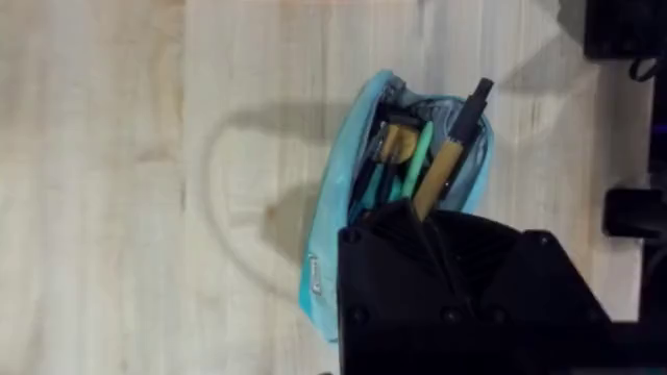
The spot at (x=445, y=93) or the yellow pen seen at (x=448, y=166): which one is farther away from the camera?
[A] the yellow pen seen at (x=448, y=166)
[B] the spot at (x=445, y=93)
=> B
What is the distance between the camera and the spot at (x=414, y=181)?
[A] 16.5cm
[B] 4.1cm
[C] 33.3cm
[D] 8.2cm
=> C
Could you check which is nearer to the camera, the spot at (x=196, y=31) or the spot at (x=371, y=91)?
[A] the spot at (x=371, y=91)
[B] the spot at (x=196, y=31)
=> A
Depth estimate for the spot at (x=650, y=65), please.
[A] 100.7cm
[B] 61.2cm
[C] 165.6cm
[D] 37.2cm
=> D
What distance is the spot at (x=134, y=53) from the camera at?
[A] 17.9cm
[B] 74.0cm
[C] 36.4cm
[D] 8.8cm
=> C
What depth would a depth sensor at the camera report for the spot at (x=323, y=52)?
[A] 89.4cm
[B] 36.4cm
[C] 57.1cm
[D] 23.3cm
=> B
